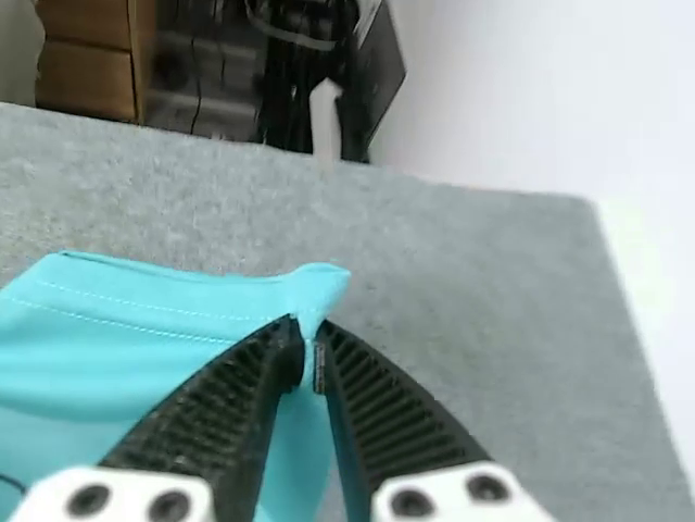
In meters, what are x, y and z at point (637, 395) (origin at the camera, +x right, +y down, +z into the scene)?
(0.265, 0.126, 0.442)

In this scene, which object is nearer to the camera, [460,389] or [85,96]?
[460,389]

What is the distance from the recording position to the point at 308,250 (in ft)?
1.431

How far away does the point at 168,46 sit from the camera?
140.1 cm

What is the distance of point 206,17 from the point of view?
1479 mm

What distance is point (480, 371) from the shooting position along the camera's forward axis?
419 mm

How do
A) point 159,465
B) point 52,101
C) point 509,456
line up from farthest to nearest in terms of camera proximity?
point 52,101, point 509,456, point 159,465

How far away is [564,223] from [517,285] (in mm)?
103

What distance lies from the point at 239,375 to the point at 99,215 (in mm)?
354

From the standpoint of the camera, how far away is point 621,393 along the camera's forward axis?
1.441ft

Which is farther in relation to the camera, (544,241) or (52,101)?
(52,101)

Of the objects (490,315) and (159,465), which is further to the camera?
(490,315)

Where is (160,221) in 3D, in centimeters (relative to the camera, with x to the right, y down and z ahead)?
(-15.2, -2.8, 41.7)

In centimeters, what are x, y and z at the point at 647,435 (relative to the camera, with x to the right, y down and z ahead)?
(26.4, 15.6, 42.5)

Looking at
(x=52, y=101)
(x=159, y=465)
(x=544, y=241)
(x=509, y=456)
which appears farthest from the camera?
(x=52, y=101)

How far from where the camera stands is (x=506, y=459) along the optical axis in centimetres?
38.9

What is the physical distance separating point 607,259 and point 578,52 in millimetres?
244

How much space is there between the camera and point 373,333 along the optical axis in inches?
16.29

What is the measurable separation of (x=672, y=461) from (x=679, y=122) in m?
0.301

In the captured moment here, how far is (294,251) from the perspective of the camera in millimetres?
433

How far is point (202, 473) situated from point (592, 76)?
23.73 inches

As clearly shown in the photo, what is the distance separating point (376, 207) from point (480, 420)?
0.688ft

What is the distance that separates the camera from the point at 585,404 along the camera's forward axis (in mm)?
426
